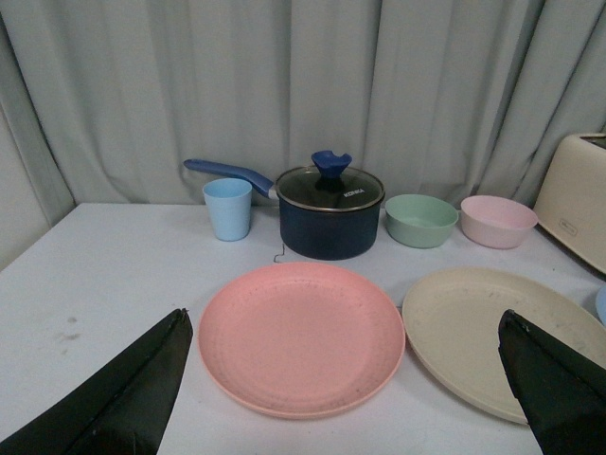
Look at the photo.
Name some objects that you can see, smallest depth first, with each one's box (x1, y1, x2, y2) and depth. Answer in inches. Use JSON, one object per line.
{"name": "pink plate", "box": [198, 263, 405, 419], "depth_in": 17.1}
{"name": "beige plate", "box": [402, 267, 606, 423], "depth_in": 18.1}
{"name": "blue bowl", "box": [596, 286, 606, 325], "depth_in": 18.6}
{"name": "light blue cup", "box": [203, 178, 252, 242], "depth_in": 22.2}
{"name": "cream toaster", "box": [534, 134, 606, 273], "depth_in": 23.0}
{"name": "gray curtain", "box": [0, 0, 606, 205], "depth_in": 23.1}
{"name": "dark blue saucepan", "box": [184, 151, 384, 260], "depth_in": 24.1}
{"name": "pink bowl", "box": [461, 195, 538, 249], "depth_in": 26.2}
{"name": "green bowl", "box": [385, 194, 458, 248], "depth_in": 26.3}

